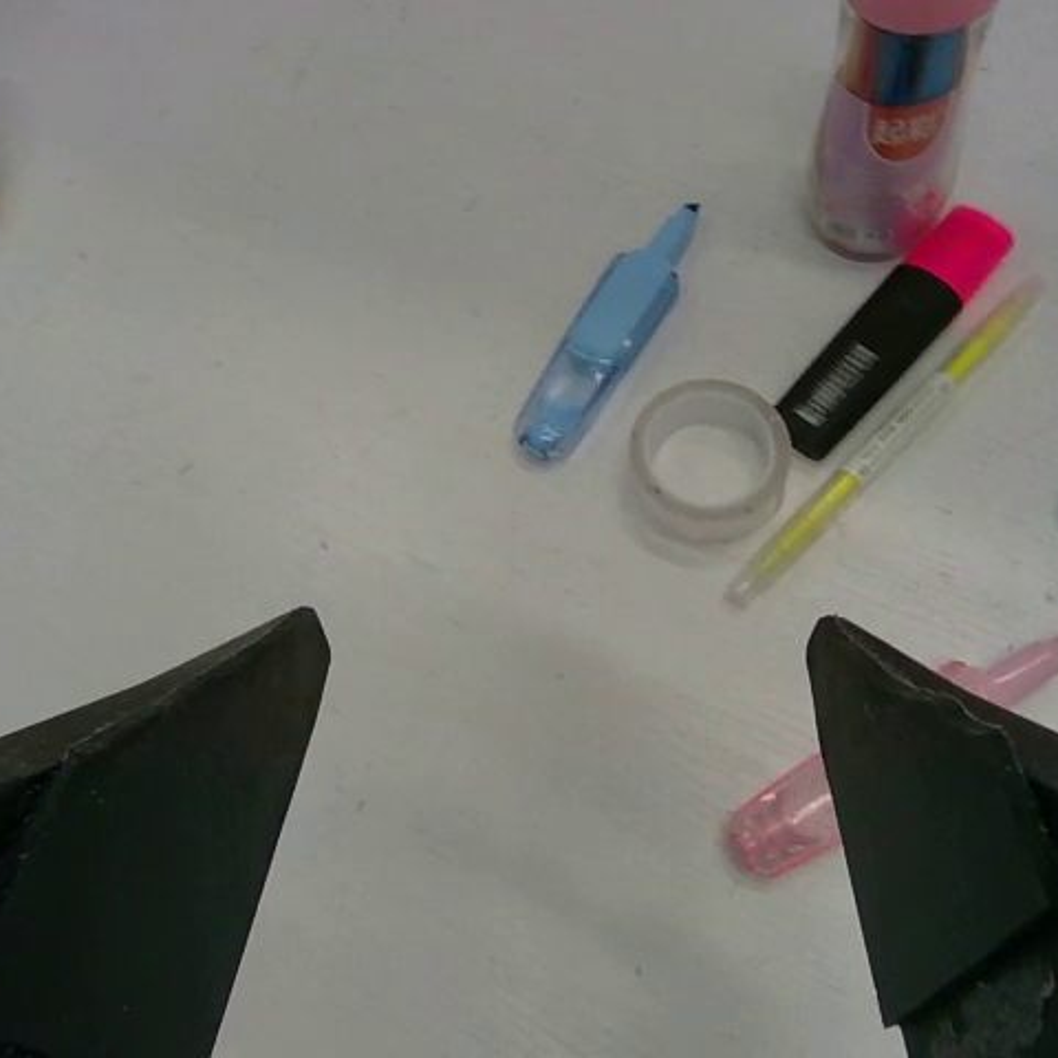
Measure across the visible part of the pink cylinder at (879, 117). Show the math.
Actual size ≈ 4.2 cm
Edge pixels: (826, 105), (959, 137)
Apparent size = √((959 − 826)² + (137 − 105)²) = 137 px
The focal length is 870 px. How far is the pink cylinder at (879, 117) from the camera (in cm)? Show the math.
Depth = focal length × actual size ÷ apparent size = 870 × 4.2 ÷ 137 = 26.7 cm
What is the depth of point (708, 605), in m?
0.272
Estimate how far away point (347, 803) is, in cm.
26.5
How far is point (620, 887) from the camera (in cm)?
24.5
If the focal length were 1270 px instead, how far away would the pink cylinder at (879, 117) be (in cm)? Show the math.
Depth = focal length × actual size ÷ apparent size = 1270 × 4.2 ÷ 137 = 38.9 cm
